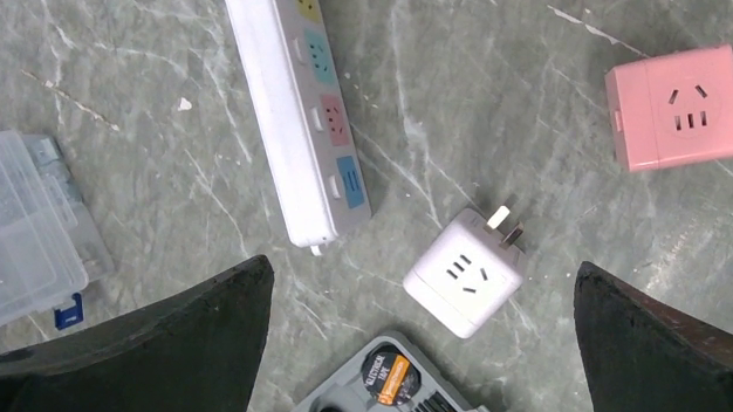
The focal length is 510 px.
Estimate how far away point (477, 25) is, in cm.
33.6
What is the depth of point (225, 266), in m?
0.41
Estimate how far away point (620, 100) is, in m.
0.27
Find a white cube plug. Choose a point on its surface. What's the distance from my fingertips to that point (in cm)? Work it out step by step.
Where the fingertips would meet: pixel (422, 268), depth ≈ 14.9 cm
White cube plug: pixel (464, 279), depth ≈ 30.7 cm
Ahead = object depth - fingertip depth = 30.7 - 14.9 = 15.8 cm
Right of the fingertips ≈ 1.9 cm
Down from the fingertips ≈ 2.5 cm
Total distance = √(ahead² + right² + down²) = √(15.8² + 1.9² + 2.5²) = 16.1 cm
